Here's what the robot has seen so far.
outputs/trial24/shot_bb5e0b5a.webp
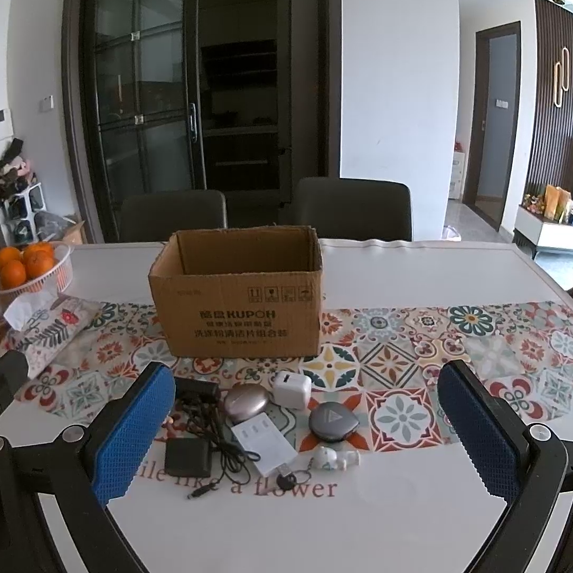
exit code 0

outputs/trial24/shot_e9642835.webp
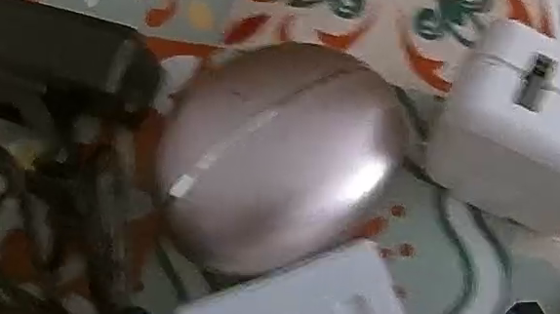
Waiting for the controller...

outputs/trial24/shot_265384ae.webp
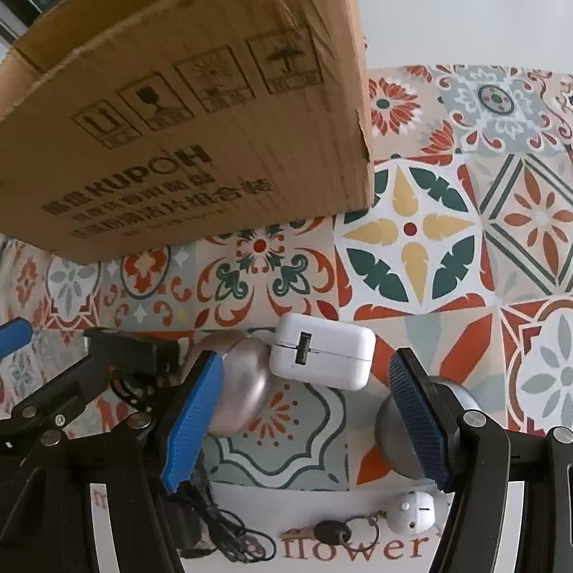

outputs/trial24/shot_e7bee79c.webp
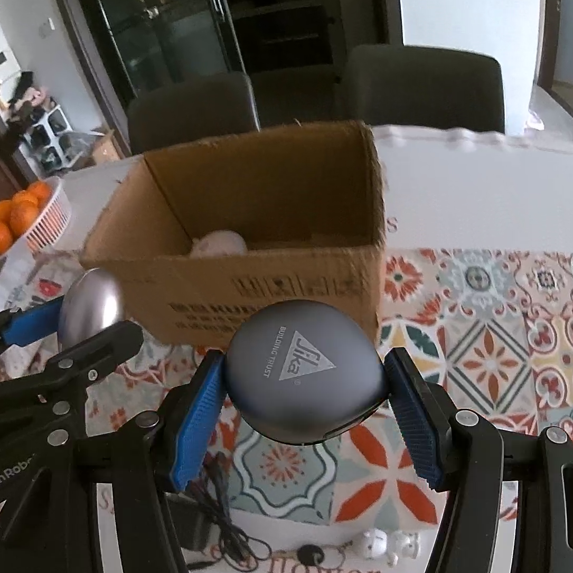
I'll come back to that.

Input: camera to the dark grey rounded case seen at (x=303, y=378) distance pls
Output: 3.8 in from the camera.
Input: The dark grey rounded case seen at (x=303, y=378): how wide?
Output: Roughly 2.0 in.
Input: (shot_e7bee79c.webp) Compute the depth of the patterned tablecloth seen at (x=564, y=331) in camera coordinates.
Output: Estimated at 10.1 in.
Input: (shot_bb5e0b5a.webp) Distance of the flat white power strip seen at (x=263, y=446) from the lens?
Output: I'd estimate 12.9 in.
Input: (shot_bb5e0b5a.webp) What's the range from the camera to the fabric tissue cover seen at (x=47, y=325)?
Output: 17.1 in or so.
